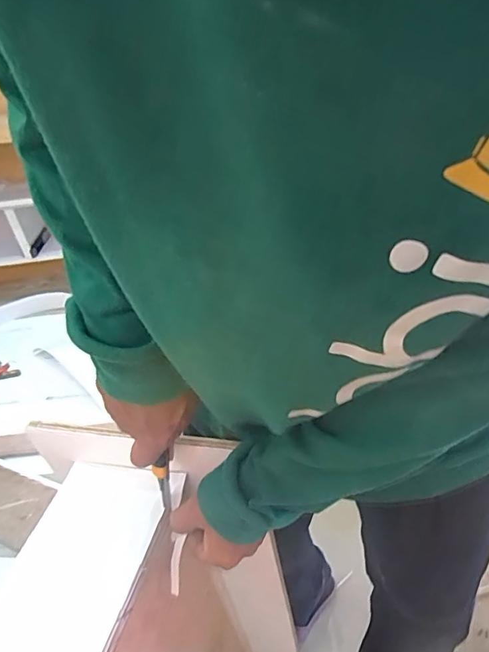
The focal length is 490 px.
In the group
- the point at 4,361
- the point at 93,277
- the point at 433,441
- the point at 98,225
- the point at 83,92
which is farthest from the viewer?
the point at 4,361

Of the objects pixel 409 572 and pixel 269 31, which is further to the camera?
pixel 409 572

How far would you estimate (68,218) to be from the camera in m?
0.334

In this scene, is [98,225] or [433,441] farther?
[433,441]

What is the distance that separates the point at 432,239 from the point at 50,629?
1.364 feet

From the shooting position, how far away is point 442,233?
0.546 feet

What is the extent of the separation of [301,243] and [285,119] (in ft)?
0.140

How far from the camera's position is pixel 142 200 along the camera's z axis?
8.58 inches

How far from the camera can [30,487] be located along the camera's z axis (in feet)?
4.522

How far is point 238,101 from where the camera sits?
0.169m

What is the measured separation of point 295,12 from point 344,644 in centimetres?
107.4

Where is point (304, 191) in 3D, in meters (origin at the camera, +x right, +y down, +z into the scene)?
(0.021, -0.044, 0.175)

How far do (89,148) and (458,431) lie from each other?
0.791 feet

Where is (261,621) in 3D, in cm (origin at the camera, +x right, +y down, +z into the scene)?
(2.4, 43.2, 66.0)

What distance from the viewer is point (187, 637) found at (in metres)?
0.505

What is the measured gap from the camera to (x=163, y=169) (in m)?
0.204

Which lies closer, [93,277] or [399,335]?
[399,335]

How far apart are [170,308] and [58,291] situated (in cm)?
219.8

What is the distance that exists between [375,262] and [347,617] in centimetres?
100.8

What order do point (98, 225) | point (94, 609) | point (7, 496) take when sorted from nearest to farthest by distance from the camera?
point (98, 225) < point (94, 609) < point (7, 496)

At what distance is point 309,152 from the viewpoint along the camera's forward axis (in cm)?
16.5

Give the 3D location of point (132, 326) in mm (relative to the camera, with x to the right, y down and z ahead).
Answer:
(-74, 3, 342)

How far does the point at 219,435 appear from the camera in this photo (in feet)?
1.560
